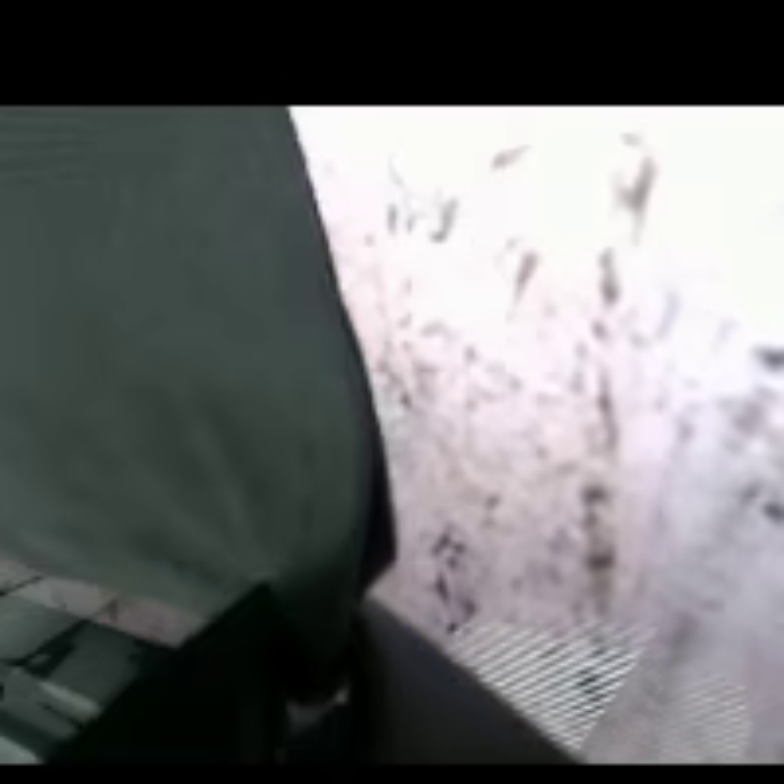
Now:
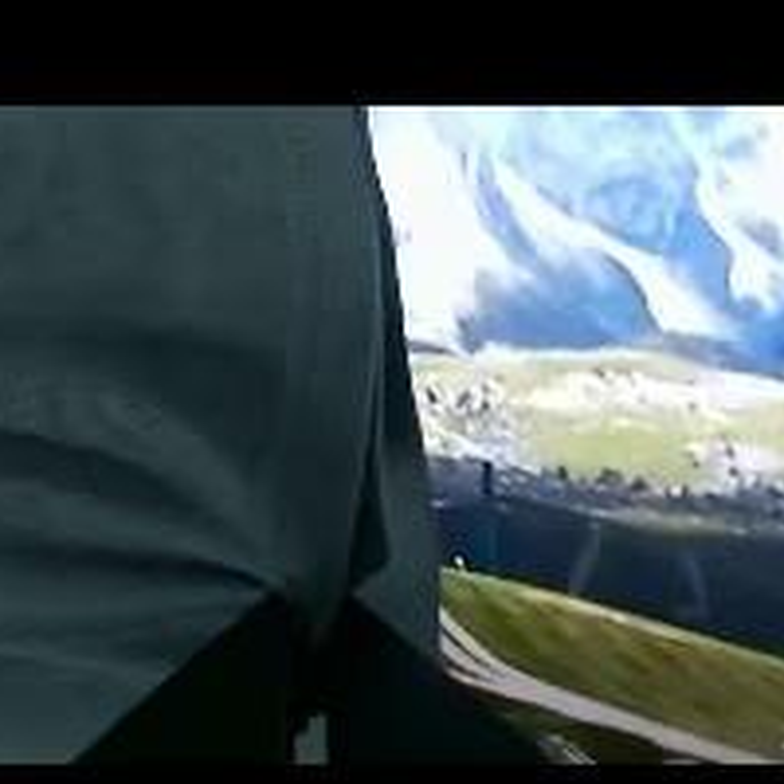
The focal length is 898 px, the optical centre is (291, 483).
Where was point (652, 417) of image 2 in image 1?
out of view
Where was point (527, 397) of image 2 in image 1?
out of view
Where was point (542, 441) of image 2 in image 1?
out of view
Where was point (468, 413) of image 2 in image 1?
out of view
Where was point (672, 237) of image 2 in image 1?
out of view
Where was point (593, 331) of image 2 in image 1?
out of view
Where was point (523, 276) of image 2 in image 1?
out of view
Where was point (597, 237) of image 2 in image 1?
out of view
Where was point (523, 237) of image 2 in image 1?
out of view
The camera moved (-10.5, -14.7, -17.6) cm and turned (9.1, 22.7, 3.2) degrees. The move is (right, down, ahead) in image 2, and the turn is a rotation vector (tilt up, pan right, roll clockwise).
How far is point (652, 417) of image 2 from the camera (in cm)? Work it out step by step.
Same point in image 1: out of view, so can't triangulate
Depth ~ 23.4 cm
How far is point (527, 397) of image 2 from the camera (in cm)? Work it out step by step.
Same point in image 1: out of view, so can't triangulate
Depth ~ 24.3 cm
